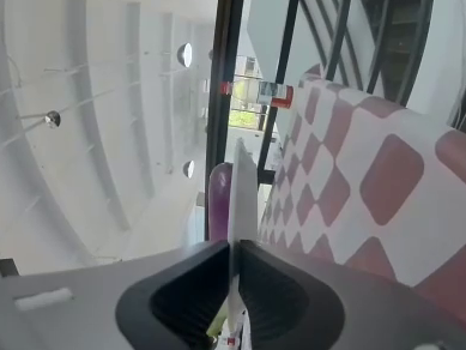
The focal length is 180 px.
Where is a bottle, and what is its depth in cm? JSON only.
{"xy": [252, 91], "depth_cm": 46.8}
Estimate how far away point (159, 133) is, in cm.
526.1
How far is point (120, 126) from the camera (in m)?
3.76
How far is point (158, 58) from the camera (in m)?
4.46
